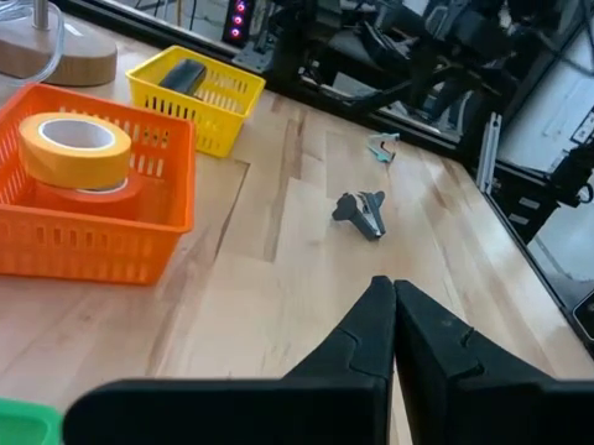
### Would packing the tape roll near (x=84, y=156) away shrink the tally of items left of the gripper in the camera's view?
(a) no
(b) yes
b

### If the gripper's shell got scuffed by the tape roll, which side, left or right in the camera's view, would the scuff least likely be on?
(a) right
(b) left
a

